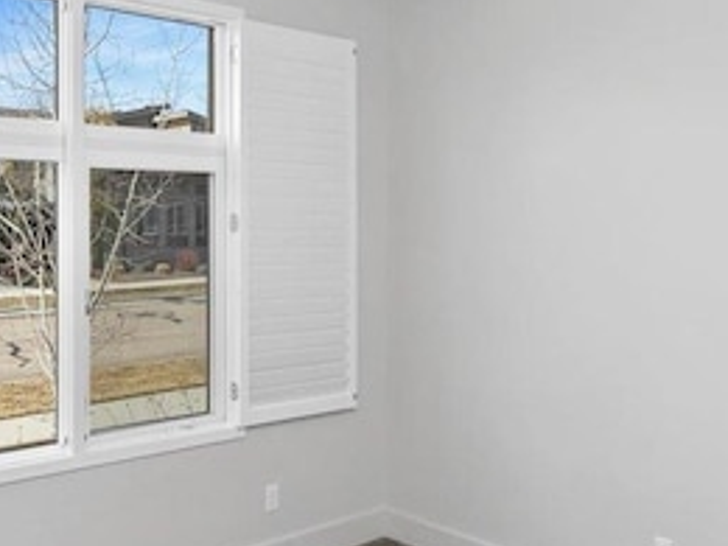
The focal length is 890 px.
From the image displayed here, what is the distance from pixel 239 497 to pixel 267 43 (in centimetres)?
197

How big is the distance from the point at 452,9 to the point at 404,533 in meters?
2.48

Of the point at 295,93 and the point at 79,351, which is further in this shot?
the point at 295,93

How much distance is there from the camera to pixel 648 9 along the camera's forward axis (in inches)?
135

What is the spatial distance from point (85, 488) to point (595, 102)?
8.12 ft

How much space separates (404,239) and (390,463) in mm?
1106

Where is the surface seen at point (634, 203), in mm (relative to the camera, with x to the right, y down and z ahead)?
(1011, -276, 3517)

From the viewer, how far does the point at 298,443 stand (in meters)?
4.07

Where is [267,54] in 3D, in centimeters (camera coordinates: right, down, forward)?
(-43, -96, 382)

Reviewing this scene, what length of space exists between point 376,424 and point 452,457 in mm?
434

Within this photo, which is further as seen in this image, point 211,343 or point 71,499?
point 211,343

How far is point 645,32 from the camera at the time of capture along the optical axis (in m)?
3.44

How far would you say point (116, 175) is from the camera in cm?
342

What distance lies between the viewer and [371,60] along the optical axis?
170 inches

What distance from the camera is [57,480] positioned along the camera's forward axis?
10.5 feet

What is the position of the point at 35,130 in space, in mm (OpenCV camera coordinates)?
(-1208, -523, 3101)

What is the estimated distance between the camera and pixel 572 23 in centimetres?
365

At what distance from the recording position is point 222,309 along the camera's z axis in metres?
3.82

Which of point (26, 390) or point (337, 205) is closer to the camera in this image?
point (26, 390)

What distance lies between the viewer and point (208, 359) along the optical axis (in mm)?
3823

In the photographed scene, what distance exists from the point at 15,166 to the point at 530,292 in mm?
2149
